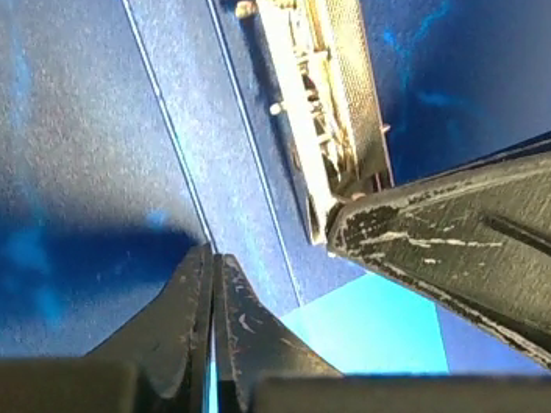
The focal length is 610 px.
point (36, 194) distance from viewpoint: 13 centimetres
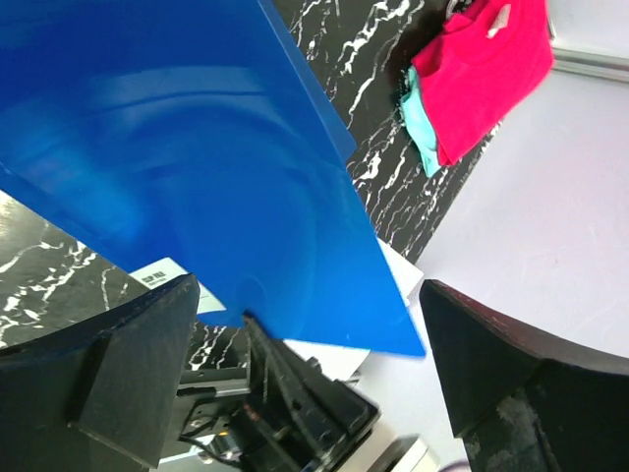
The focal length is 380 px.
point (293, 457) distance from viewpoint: 29 centimetres
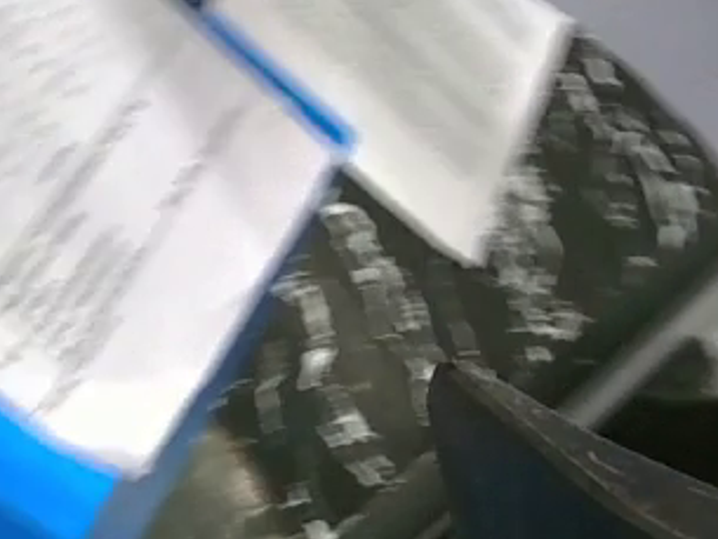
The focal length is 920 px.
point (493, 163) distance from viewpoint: 57 centimetres
